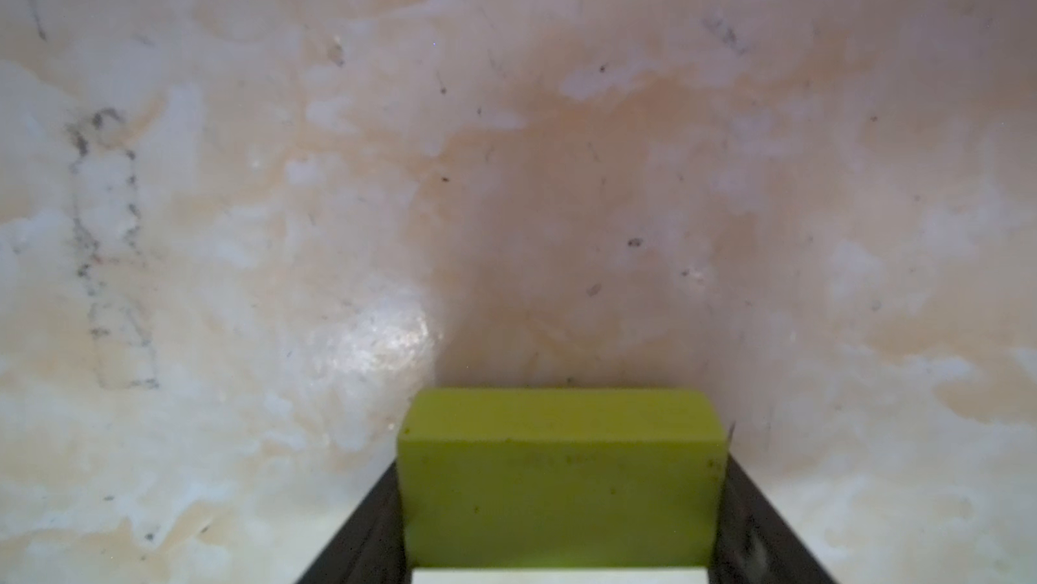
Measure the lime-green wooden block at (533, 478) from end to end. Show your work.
Physical size: about 6.0 cm
Edges: (399, 478), (723, 478)
Apparent size = 723 - 399 = 324 px
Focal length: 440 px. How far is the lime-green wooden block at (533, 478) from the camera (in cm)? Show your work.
Distance from the camera = focal length * physical size / apparent size = 440 * 6.0 / 324 = 8.1 cm
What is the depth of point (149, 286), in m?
0.090
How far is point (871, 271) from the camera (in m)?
0.089
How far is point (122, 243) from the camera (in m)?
0.087
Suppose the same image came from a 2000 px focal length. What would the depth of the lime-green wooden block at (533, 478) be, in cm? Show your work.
Distance from the camera = focal length * physical size / apparent size = 2000 * 6.0 / 324 = 37.0 cm
